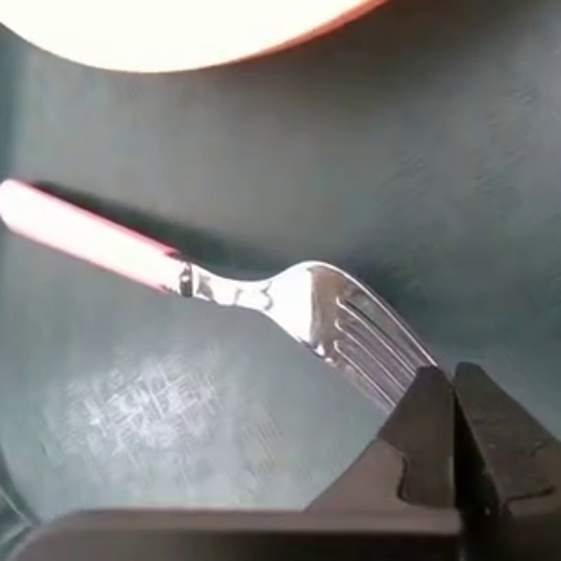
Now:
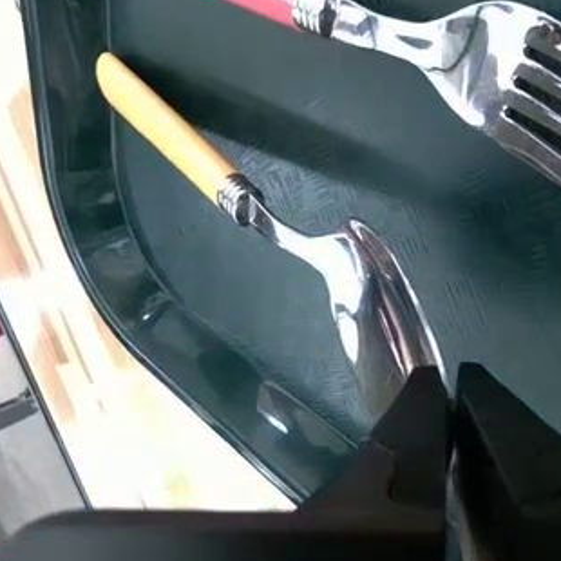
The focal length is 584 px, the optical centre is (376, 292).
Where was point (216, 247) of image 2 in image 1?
[84, 460]
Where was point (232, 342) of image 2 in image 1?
out of view
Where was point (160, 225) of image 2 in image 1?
[21, 446]
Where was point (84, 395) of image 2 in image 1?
out of view
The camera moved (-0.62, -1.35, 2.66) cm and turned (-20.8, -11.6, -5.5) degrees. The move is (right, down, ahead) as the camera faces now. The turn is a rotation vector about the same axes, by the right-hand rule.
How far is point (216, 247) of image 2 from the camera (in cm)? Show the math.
In image 1: (84, 460)
Lens distortion: small
Corrected for the turn = (84, 460) rotated by (20.8, 11.6, 5.5) degrees = (223, 219)
Parallax in y = 219 - 247 = -28 px
Pixels from centre = 219 - 292 = -73 px
Depth = (focal length · move down - pixels from centre · move ahead) / parallax = (584 · (-1.35) - (-73) · 2.66) / (-28) = (-788.4 - (-194.18)) / (-28) = -594.22 / (-28) = 21.2 cm
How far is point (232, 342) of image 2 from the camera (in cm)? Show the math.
In image 1: out of view, so can't triangulate
Depth ≈ 23.3 cm
